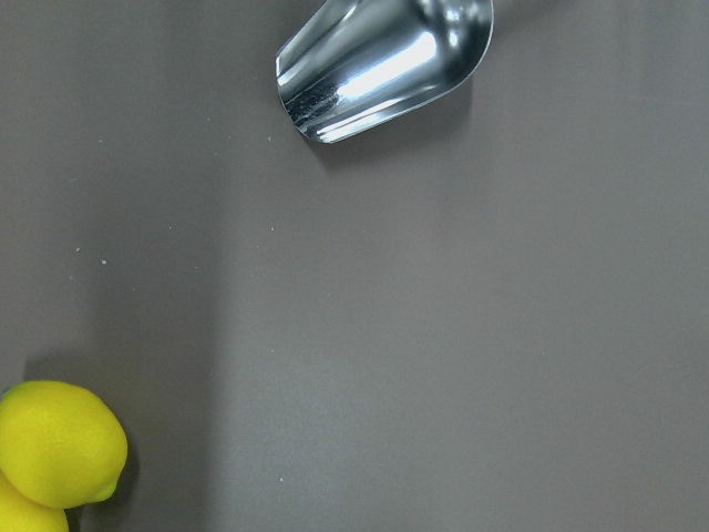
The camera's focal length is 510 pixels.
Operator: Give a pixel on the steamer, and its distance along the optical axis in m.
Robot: Steamer not visible
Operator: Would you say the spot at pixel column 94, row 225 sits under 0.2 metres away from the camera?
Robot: No
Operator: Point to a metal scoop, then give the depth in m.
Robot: column 381, row 69, 0.341 metres
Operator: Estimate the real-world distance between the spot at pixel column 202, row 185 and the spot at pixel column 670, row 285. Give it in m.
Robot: 0.353
